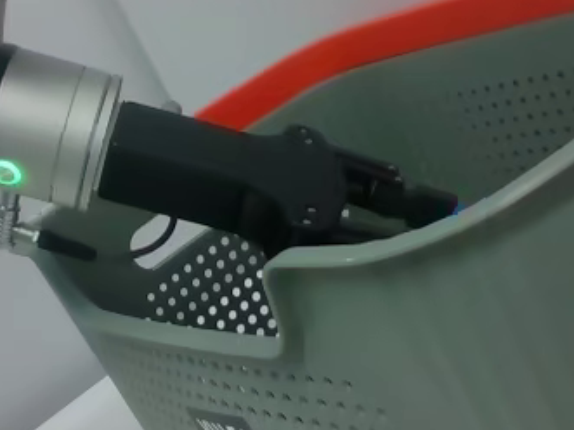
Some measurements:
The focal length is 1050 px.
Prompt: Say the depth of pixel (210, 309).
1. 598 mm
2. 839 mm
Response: 1.

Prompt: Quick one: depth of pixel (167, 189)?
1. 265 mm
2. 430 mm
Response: 2.

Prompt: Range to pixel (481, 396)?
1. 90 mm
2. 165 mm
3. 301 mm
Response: 3.

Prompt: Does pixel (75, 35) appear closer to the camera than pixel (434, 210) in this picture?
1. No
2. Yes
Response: 1.

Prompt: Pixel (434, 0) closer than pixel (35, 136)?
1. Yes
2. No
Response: 2.

